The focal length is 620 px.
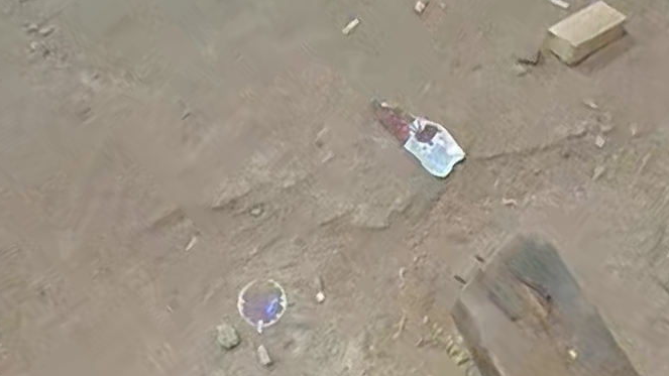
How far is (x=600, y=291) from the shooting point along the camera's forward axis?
2.095 ft

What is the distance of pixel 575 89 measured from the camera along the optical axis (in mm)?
774

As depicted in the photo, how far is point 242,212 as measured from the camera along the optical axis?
0.717 meters

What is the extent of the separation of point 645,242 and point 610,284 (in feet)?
0.234

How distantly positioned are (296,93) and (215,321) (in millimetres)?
285

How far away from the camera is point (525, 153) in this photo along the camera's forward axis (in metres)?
0.742

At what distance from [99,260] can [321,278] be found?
0.799 feet

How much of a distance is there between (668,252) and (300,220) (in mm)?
405

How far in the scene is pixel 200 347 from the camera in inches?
26.60

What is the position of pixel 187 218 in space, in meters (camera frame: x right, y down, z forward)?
(-0.166, 0.034, 0.700)

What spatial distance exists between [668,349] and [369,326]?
1.004 ft

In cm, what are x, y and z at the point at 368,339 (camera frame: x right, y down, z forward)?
(3.7, 16.4, 67.2)

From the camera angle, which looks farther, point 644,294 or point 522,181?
point 522,181

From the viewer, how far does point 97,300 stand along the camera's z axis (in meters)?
0.684

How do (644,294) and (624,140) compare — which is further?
(624,140)

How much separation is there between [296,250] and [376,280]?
99mm

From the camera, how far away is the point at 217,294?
0.694 m

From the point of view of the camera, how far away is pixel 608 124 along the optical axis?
2.476 ft

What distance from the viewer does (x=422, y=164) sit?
74.3cm

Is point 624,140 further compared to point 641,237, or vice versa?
point 624,140

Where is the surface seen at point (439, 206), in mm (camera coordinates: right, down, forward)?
(123, 21, 725)
